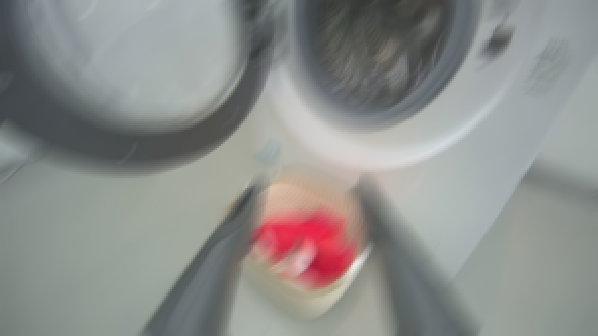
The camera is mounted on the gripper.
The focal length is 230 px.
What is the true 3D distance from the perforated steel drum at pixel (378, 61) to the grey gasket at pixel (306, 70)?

I'd say 32.3 centimetres.

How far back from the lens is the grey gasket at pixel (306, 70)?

It's 46.5 centimetres away.

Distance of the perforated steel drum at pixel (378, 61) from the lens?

Around 67.0 centimetres.

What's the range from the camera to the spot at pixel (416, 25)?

It's 58.8 centimetres away.

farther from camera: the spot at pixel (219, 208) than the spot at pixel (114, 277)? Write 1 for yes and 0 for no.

1

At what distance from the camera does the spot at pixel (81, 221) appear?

61.8 centimetres from the camera.

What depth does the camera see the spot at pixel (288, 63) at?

Somewhere near 48.7 centimetres.

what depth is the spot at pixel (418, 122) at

Maybe 36.3 centimetres.

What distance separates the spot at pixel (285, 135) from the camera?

It's 58.1 centimetres away.

